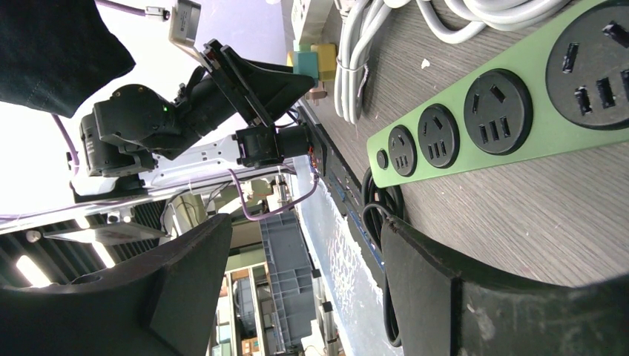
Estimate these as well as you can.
Question: Which direction, left or right, aligns the end effector with the green socket strip?
Answer: right

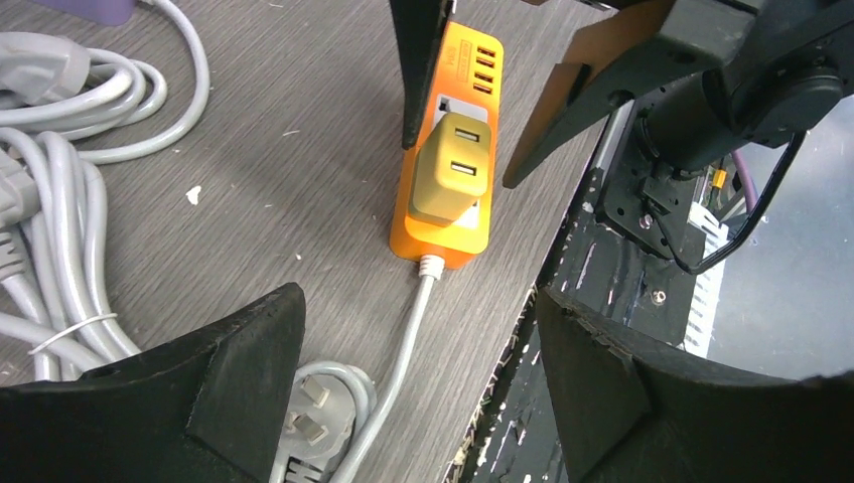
Question: Which direction, left or right, aligns the end effector with the loose grey plug located at (x=312, y=433)?
Answer: left

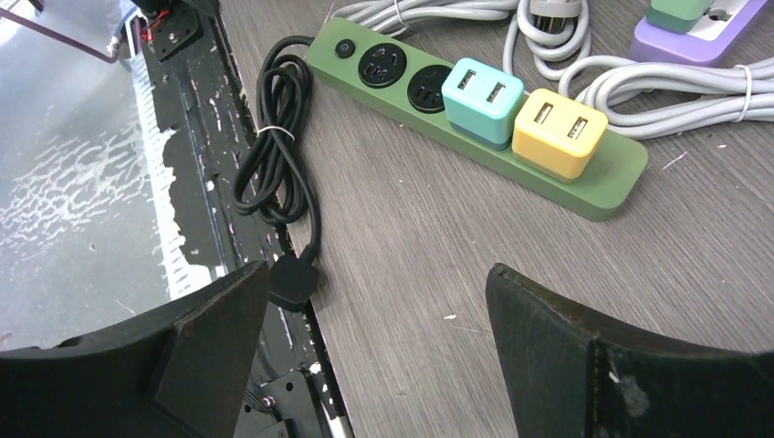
Question: Which direction, left or right, aligns the end effector with the yellow cube-shaped plastic plug?
Answer: right

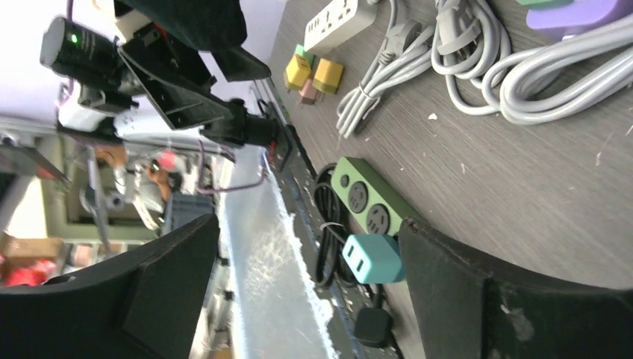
Question: Which direction, left or right, aligns the end effector with the strip located at (x=369, y=209)?
Answer: right

